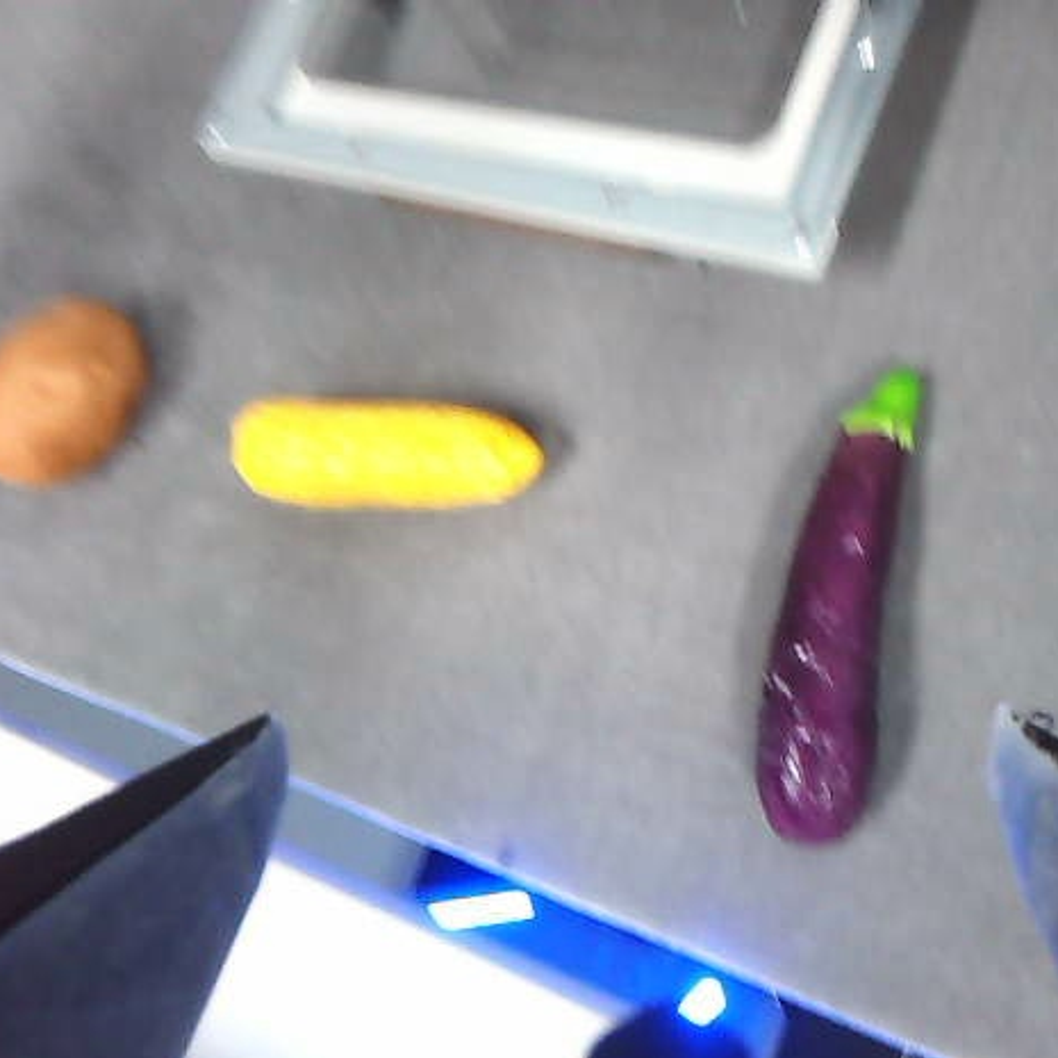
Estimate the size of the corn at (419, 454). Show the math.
Physical size ≈ 12.8 cm
Edges: (233, 451), (542, 457)
Size in pixels = √((542 − 233)² + (457 − 451)²) = 309 px
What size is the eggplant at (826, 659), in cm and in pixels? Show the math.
Physical size ≈ 15.2 cm
Edges: (803, 841), (860, 404)
Size in pixels = √((860 − 803)² + (841 − 404)²) = 441 px
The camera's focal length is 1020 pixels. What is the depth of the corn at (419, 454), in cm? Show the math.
Distance = focal length × physical size ÷ size in pixels = 1020 × 12.8 ÷ 309 = 42.3 cm
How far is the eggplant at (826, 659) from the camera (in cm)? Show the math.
Distance = focal length × physical size ÷ size in pixels = 1020 × 15.2 ÷ 441 = 35.2 cm
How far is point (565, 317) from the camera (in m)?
0.430
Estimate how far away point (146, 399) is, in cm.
48.9
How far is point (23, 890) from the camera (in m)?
0.084
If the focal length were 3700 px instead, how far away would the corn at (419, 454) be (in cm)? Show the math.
Distance = focal length × physical size ÷ size in pixels = 3700 × 12.8 ÷ 309 = 153.3 cm
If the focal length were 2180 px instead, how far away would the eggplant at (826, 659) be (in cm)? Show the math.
Distance = focal length × physical size ÷ size in pixels = 2180 × 15.2 ÷ 441 = 75.1 cm
